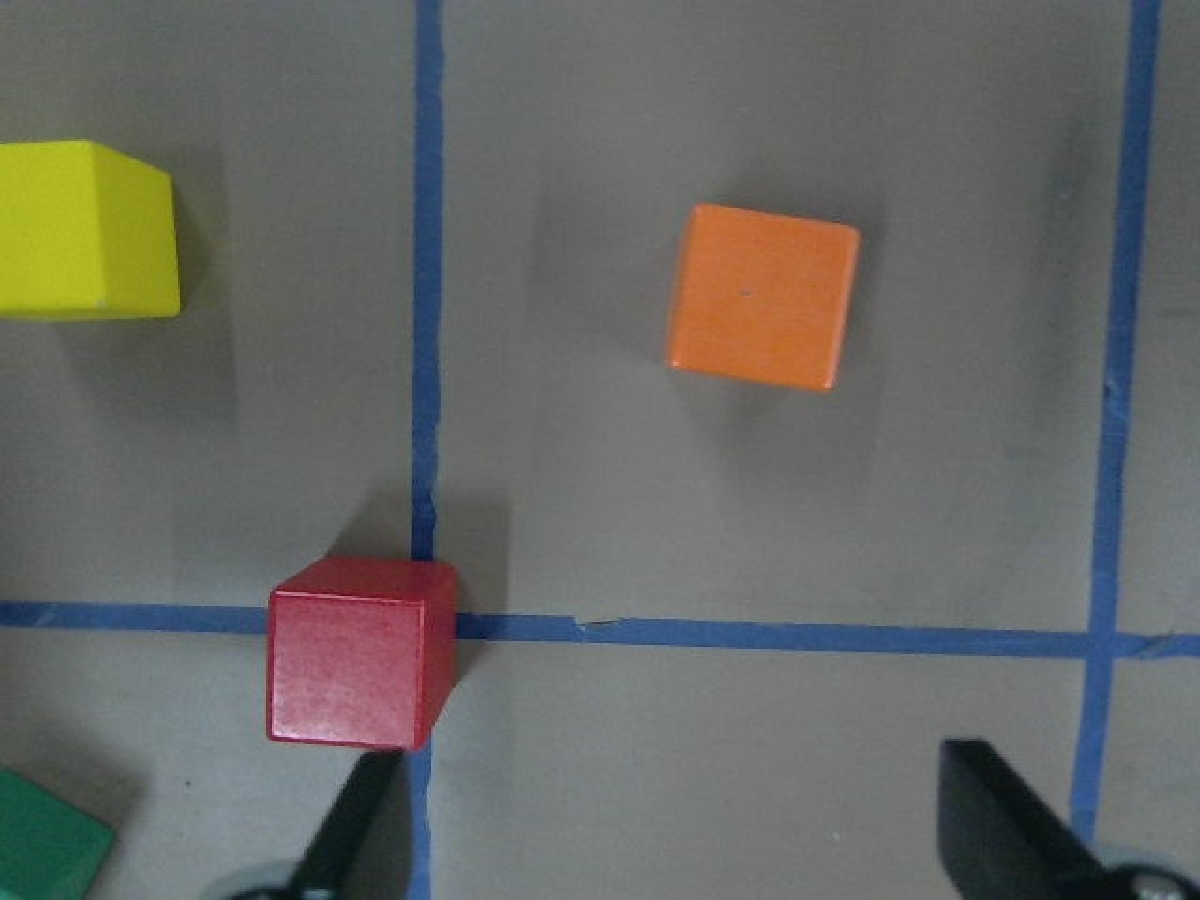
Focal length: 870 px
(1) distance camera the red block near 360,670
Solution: The depth is 26.8 centimetres.
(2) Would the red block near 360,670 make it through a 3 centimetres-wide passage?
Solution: no
